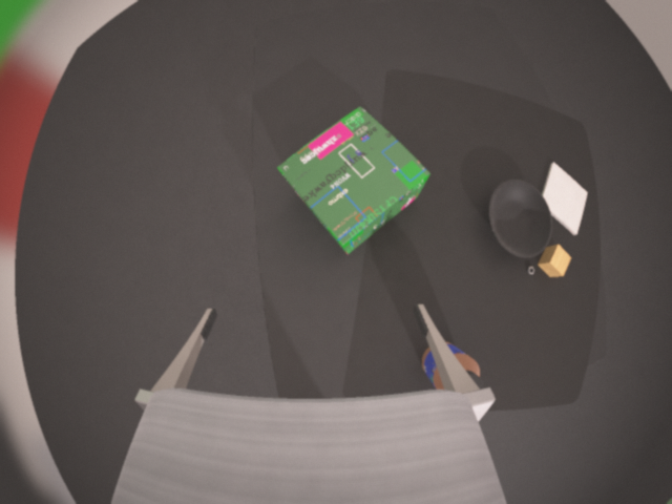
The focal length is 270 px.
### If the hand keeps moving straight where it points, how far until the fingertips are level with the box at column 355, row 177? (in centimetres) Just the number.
16.9

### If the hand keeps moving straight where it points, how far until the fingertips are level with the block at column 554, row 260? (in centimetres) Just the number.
12.8

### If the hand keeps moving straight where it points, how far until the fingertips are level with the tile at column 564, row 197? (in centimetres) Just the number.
19.6

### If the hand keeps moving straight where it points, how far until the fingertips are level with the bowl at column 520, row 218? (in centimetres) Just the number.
18.9

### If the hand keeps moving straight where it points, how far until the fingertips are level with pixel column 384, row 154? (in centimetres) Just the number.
18.0

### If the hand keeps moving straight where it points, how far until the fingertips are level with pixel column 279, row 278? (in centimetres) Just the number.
19.0

